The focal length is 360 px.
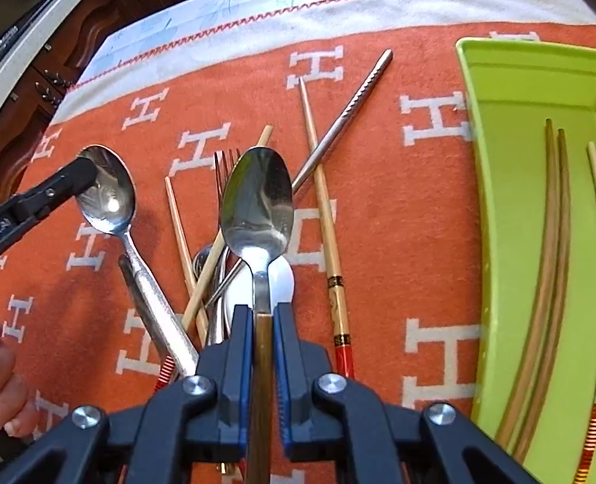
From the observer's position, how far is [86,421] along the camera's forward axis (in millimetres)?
61

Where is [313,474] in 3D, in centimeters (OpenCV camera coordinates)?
(1.0, 11.3, 14.8)

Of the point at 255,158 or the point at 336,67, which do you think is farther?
the point at 336,67

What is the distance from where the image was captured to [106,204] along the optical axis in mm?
212

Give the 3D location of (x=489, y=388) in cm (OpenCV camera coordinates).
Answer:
(6.7, 5.1, 10.5)

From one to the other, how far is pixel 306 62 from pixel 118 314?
0.795 ft

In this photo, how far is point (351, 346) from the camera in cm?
17.1

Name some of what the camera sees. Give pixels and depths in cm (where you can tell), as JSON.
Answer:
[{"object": "metal chopstick", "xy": [348, 116], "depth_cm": 22.6}, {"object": "white spoon", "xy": [283, 280], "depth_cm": 18.9}, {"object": "gold handle", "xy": [262, 412]}, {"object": "blanket", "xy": [407, 239], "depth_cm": 18.6}, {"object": "fork", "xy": [226, 169]}, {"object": "green tray", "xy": [535, 192], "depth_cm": 17.0}]

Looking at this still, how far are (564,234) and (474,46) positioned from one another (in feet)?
0.386

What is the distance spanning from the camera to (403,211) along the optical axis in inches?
7.60

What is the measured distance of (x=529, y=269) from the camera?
0.513 ft

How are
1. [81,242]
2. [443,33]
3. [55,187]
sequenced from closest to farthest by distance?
[55,187], [443,33], [81,242]

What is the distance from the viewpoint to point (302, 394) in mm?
79

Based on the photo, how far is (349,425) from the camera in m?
0.069

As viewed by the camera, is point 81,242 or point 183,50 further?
point 183,50

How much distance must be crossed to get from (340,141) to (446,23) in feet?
0.519

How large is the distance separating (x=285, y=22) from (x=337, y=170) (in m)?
0.196

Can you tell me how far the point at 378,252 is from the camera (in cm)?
18.8
